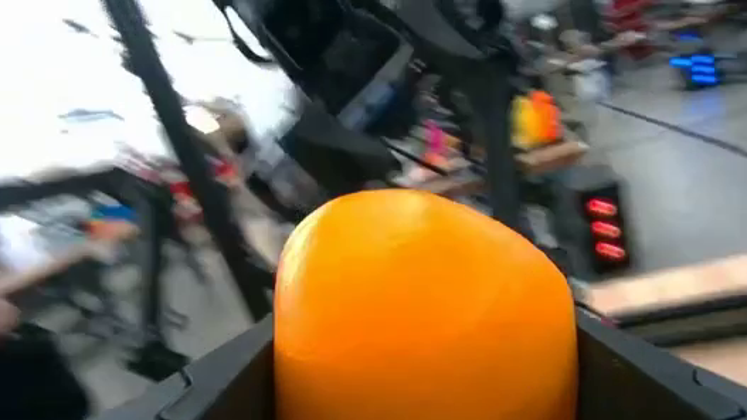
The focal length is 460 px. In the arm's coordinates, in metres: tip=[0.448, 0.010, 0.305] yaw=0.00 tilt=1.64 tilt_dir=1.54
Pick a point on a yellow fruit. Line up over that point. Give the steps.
Yellow fruit: pixel (428, 346)
Spot straight below the gripper: (427, 330)
Offset right in the picture ~ 0.001 m
Offset up in the picture ~ -0.027 m
Picture right, in the arm's axes = (cos(yaw), sin(yaw)) = (cos(0.00), sin(0.00)) = (1.000, 0.000)
Picture up, in the arm's axes = (-sin(yaw), cos(yaw)) = (0.000, 1.000)
Move = offset right * picture right + offset up * picture up = 0.001 * (1.000, 0.000) + (-0.027) * (0.000, 1.000) = (0.001, -0.027) m
New position = tip + move = (0.448, 0.010) + (0.001, -0.027) = (0.449, -0.017) m
Length of the move = sqrt(0.001**2 + (-0.027)**2) = 0.027 m
Already lined up (within 0.02 m)? 0.027 >= 0.02, so no
